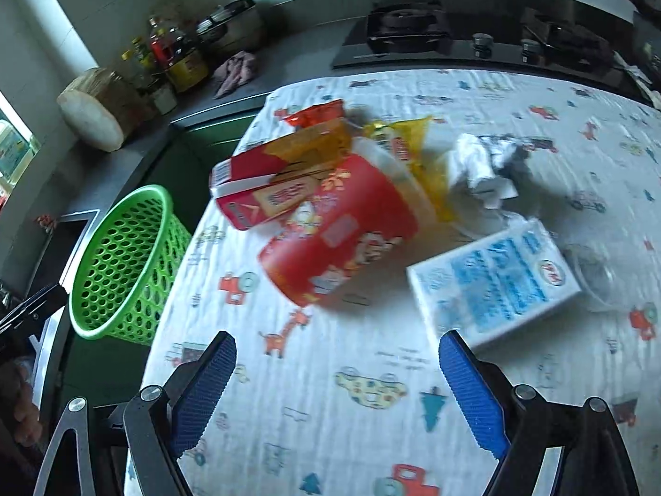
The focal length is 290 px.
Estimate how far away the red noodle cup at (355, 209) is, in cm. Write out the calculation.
True span ≈ 11.6 cm
Edges: (268, 276), (407, 170)
Apparent span = sqrt((407 - 268)^2 + (276 - 170)^2) = 175 px
Distance from the camera = focal length * true span / apparent span = 290 * 11.6 / 175 = 19.2 cm
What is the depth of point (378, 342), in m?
0.20
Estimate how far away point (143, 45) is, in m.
0.58
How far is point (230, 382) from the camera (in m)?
0.22
